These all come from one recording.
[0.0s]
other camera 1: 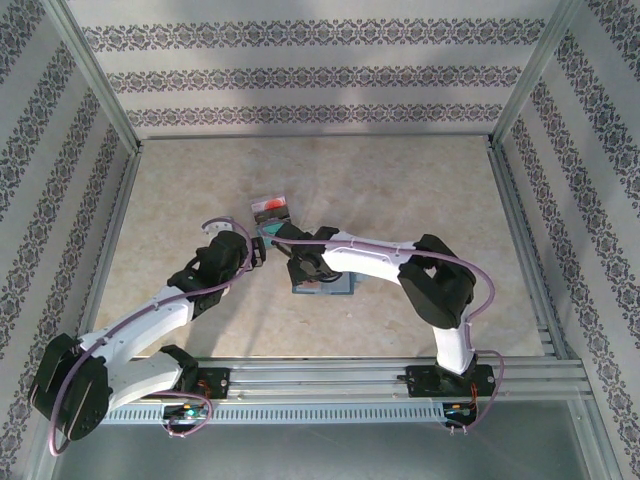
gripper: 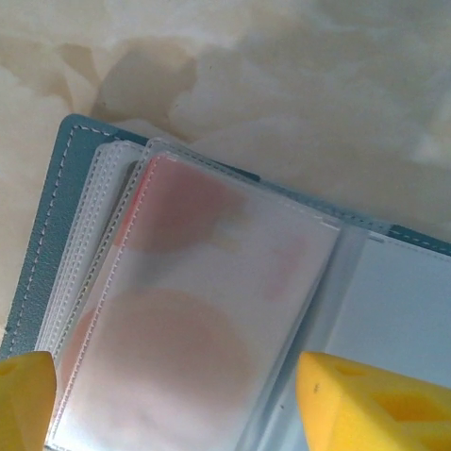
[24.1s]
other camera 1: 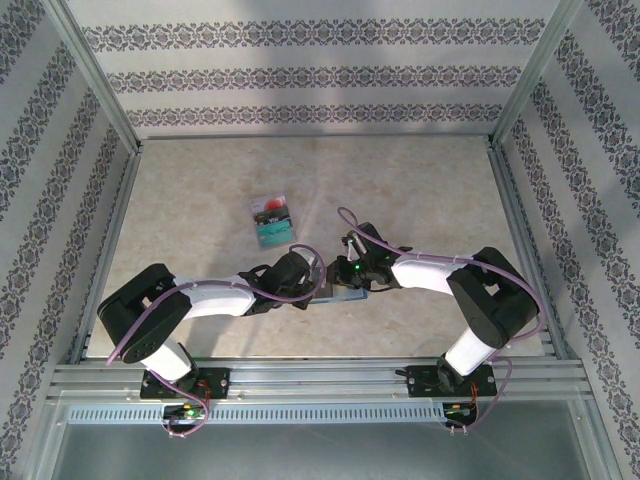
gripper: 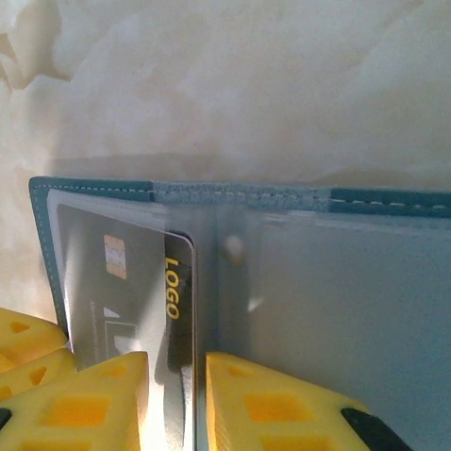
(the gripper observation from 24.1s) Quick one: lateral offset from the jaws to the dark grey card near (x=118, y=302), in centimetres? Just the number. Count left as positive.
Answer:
1.6
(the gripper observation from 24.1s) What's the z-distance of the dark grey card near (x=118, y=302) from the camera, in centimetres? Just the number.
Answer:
10.0
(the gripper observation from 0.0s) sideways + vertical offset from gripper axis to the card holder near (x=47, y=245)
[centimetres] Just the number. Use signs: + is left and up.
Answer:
(3.8, 2.1)
